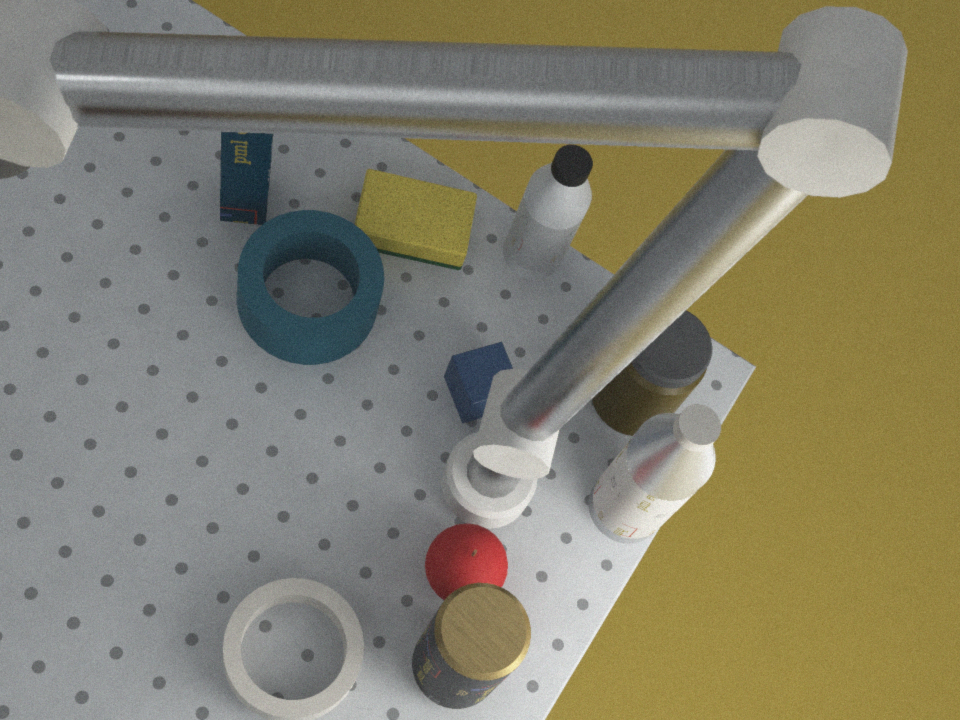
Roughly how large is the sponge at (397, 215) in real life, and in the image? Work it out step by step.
Physical size ≈ 9.5 cm
Endpoints: (358, 206), (470, 232)
Size in pixels = sqrt((470 - 358)^2 + (232 - 206)^2) = 115 px
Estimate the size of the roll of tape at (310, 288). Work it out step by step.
Physical size ≈ 12.4 cm
Endpoints: (310, 210), (310, 364)
Size in pixels = 364 - 210 = 154 px
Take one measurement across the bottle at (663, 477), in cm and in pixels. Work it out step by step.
Physical size ≈ 5.8 cm
Endpoints: (628, 442), (686, 500)
Size in pixels = sqrt((686 - 628)^2 + (500 - 442)^2) = 82 px
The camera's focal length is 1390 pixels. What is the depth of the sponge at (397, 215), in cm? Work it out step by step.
Distance = focal length * physical size / size in pixels = 1390 * 9.5 / 115 = 114.8 cm
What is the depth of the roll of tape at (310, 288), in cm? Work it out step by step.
Distance = focal length * physical size / size in pixels = 1390 * 12.4 / 154 = 111.9 cm
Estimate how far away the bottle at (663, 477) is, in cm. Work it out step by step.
Distance = focal length * physical size / size in pixels = 1390 * 5.8 / 82 = 98.3 cm
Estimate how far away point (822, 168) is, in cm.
58.2
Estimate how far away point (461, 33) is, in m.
2.083
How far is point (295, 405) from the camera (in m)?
1.097
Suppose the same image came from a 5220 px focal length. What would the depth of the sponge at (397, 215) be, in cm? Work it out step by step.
Distance = focal length * physical size / size in pixels = 5220 * 9.5 / 115 = 431.2 cm
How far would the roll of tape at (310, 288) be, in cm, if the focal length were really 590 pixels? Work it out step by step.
Distance = focal length * physical size / size in pixels = 590 * 12.4 / 154 = 47.5 cm
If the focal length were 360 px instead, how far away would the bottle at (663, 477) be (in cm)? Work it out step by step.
Distance = focal length * physical size / size in pixels = 360 * 5.8 / 82 = 25.5 cm
